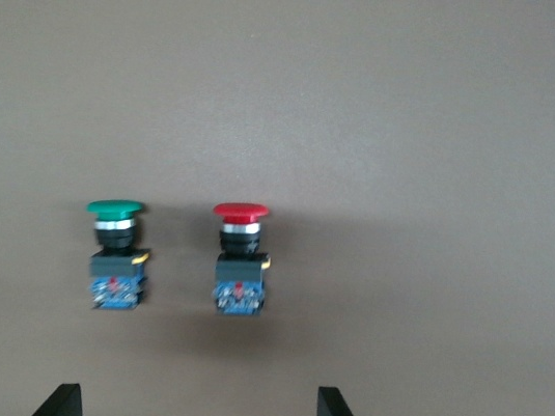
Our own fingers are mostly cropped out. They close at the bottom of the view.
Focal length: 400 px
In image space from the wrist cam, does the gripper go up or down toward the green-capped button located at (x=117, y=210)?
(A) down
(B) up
B
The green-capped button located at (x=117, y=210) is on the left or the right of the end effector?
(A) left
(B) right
A
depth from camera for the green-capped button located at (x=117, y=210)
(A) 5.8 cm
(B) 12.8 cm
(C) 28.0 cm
C
